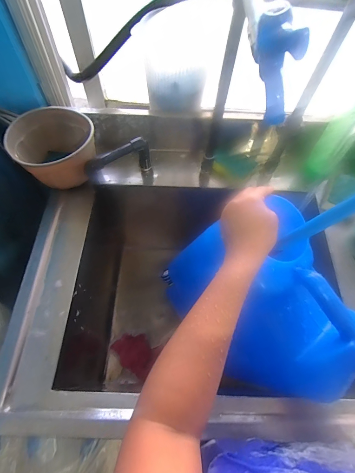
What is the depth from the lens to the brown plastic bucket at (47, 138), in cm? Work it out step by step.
Opposite edges: (3, 146), (95, 146)
True size across the line of sight ≈ 20.4 cm
Size in pixels = 95 − 3 = 92 px
Focal length ≈ 260 px
Depth = focal length × true size ÷ size in pixels = 260 × 20.4 ÷ 92 = 57.7 cm
